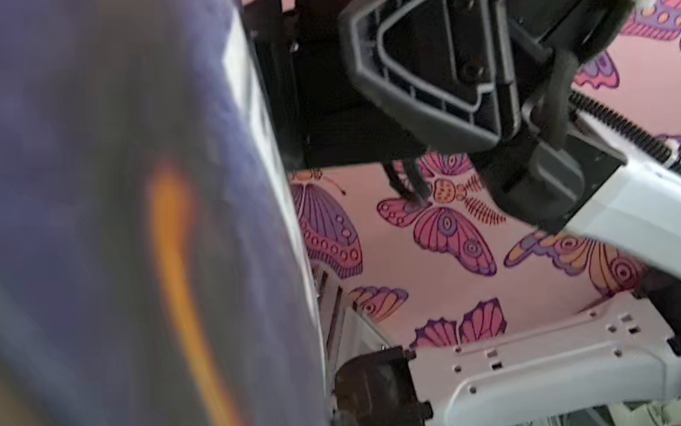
Question: From the camera, how far is the spot at pixel <327, 136>, in cm? Reply in plain English.
Answer: The spot at pixel <327, 136> sits about 21.6 centimetres away.

Question: Depth estimate for the spot at pixel <680, 245>, please. (Unit: cm) Reply in plain English.
Answer: The spot at pixel <680, 245> sits about 36.1 centimetres away.

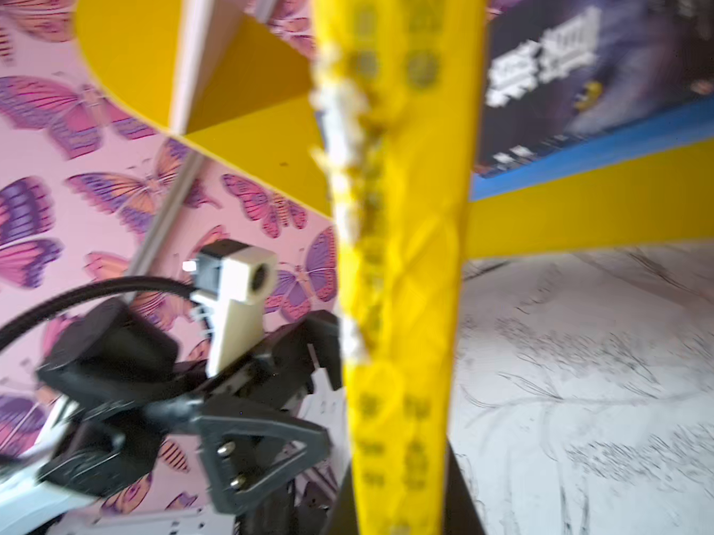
Question: From the camera, how far is the spot at pixel <497, 154>, in cm? Reply in plain English.
Answer: The spot at pixel <497, 154> sits about 28.2 centimetres away.

Question: Depth estimate for the spot at pixel <35, 398>, please. (Unit: cm) Reply in plain English.
Answer: The spot at pixel <35, 398> sits about 69.0 centimetres away.

